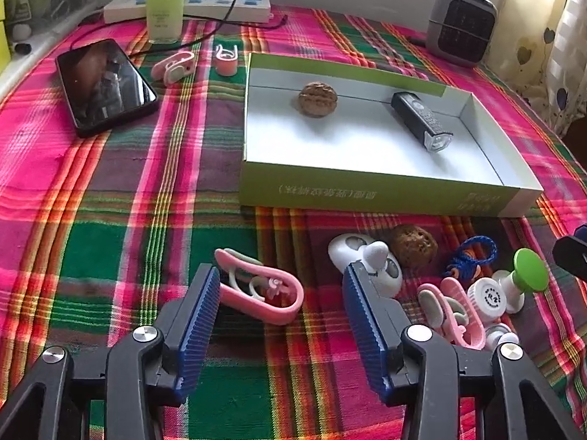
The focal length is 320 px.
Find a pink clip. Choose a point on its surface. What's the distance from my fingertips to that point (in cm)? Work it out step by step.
Where the fingertips would meet: at (280, 272), depth ≈ 13.1 cm
Pink clip: at (276, 283), depth ≈ 14.5 cm
Forward = object depth − fingertip depth = 14.5 − 13.1 = 1.4 cm
Right of the fingertips ≈ -0.2 cm
Down from the fingertips ≈ 0.9 cm
Straight-line distance = √(forward² + right² + down²) = √(1.4² + (-0.2)² + 0.9²) = 1.7 cm
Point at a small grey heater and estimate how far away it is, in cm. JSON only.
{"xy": [462, 19], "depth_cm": 40.5}
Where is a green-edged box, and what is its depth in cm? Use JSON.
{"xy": [357, 158], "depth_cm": 23.8}
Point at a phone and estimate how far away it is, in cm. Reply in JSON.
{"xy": [104, 89], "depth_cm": 24.2}
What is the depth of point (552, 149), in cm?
33.5
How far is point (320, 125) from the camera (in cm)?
25.8
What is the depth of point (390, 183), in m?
0.18
